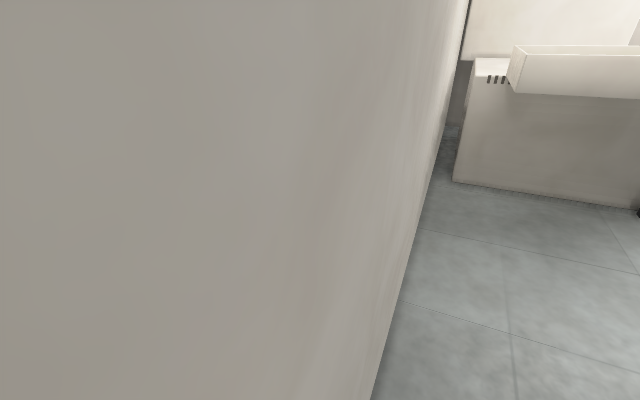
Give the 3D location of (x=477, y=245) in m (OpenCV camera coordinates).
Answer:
(0.880, 0.254, 1.686)

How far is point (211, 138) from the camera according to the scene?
0.112 metres

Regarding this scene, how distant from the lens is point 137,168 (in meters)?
0.087

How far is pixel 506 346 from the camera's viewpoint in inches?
45.94

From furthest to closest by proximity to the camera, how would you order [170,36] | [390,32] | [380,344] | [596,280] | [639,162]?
1. [639,162]
2. [596,280]
3. [380,344]
4. [390,32]
5. [170,36]

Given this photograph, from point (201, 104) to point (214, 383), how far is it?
128 mm

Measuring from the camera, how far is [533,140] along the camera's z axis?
1.982 meters

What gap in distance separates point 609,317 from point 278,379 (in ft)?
5.479

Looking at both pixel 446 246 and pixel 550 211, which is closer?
pixel 446 246

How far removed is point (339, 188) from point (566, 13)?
318.8cm

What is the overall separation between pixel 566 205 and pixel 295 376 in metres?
2.434

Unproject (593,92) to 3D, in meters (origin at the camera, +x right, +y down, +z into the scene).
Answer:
(1.206, -0.474, 1.330)

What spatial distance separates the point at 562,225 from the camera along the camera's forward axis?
1.829 meters

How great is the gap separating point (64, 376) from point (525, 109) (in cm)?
237.9

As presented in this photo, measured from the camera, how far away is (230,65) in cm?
11.4

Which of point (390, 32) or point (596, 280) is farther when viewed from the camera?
point (596, 280)

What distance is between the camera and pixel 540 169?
2046 millimetres

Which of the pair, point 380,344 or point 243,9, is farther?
point 380,344

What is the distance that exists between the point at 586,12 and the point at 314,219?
327.1cm

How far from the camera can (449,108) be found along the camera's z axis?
345.7 centimetres

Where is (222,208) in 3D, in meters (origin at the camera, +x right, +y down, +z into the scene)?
(-0.041, 0.004, 0.125)

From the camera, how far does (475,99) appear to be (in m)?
2.003

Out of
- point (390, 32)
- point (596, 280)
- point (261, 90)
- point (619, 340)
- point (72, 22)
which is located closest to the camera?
point (72, 22)
